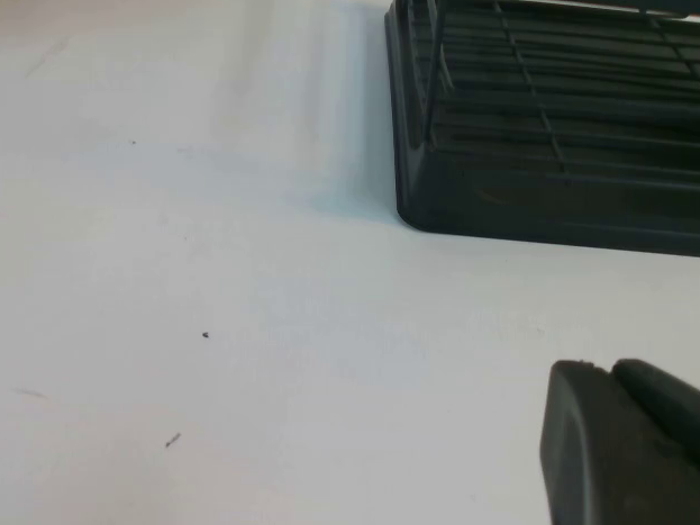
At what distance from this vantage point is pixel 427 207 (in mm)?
390

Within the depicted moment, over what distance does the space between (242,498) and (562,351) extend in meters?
0.166

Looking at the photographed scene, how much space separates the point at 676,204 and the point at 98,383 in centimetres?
31.1

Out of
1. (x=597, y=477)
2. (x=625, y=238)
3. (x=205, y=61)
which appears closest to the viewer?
(x=597, y=477)

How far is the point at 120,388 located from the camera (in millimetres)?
301

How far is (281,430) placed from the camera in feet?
0.949

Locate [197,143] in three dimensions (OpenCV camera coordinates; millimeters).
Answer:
(-100, -78, 448)

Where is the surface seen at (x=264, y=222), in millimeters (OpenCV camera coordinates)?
(-49, -23, 391)

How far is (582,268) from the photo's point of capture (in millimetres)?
376

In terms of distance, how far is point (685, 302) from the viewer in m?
0.360

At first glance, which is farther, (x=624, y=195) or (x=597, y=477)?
(x=624, y=195)

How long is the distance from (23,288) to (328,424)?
0.562ft

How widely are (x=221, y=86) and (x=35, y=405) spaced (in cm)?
29.1

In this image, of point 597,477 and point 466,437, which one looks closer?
point 597,477

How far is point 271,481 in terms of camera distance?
272mm

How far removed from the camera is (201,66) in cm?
53.2

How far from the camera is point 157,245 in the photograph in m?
0.371

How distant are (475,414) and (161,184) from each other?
232mm

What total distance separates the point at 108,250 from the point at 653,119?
36.0 centimetres

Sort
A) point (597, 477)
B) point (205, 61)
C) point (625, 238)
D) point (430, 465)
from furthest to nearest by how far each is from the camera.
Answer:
point (205, 61) → point (625, 238) → point (430, 465) → point (597, 477)

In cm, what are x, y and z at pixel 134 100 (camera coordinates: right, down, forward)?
(-15.2, -11.5, 48.7)

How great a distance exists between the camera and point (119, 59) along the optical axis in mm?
538
